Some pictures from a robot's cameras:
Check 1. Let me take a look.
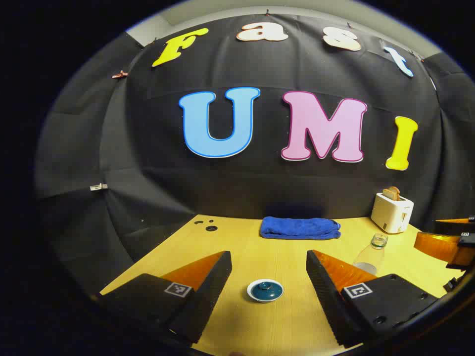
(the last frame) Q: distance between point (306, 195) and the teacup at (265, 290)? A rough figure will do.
479 mm
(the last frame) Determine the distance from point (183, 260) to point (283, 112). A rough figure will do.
696 mm
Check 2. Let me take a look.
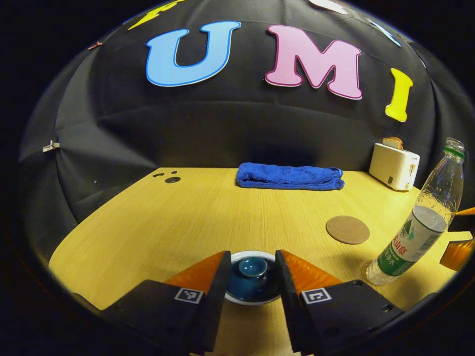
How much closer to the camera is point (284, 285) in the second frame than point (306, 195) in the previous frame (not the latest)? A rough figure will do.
546 mm
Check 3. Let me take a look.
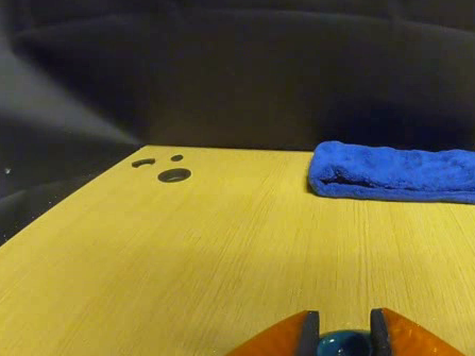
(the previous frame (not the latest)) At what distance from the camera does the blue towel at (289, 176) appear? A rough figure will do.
476 mm
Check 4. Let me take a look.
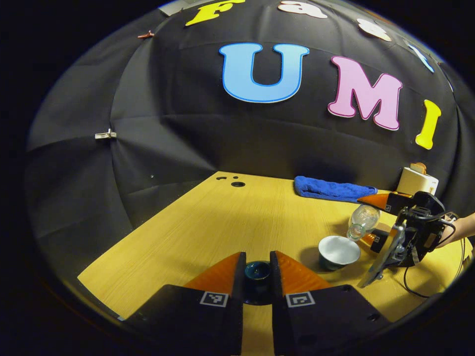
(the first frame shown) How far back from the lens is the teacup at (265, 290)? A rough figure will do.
258 mm
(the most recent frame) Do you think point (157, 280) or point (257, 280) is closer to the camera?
Point (257, 280)
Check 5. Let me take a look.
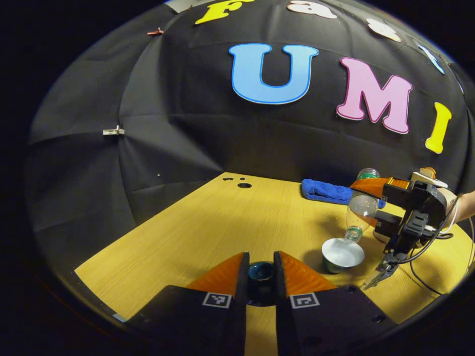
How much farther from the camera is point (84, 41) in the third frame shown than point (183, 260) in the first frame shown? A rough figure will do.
91 mm
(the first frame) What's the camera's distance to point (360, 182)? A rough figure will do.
539 mm
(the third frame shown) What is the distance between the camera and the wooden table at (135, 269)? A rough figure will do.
332 mm
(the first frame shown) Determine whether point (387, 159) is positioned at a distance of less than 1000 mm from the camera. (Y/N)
Y
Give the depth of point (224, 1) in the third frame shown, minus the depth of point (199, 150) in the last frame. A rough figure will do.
-271 mm
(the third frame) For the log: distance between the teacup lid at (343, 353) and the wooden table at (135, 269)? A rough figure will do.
267 mm
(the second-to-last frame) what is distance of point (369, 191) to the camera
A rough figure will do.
453 mm
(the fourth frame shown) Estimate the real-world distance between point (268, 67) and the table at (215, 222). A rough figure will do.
605 mm
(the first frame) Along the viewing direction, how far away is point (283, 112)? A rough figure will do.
529 mm
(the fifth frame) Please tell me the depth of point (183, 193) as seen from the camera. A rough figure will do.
775 mm
